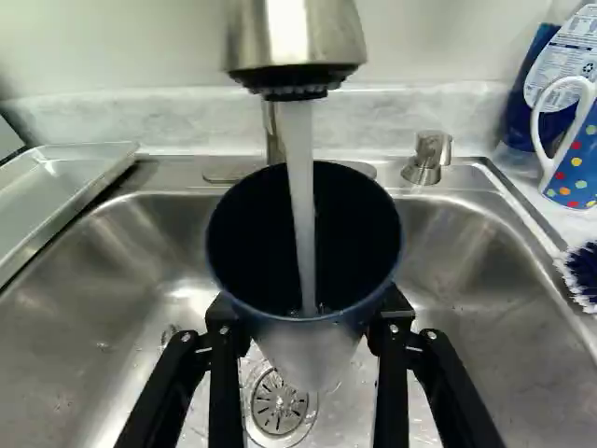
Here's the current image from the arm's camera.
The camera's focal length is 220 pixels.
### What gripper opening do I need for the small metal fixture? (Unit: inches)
It's about 1.7 inches across.

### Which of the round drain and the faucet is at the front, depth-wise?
The faucet sits closer.

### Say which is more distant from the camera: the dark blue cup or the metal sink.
It would be the metal sink.

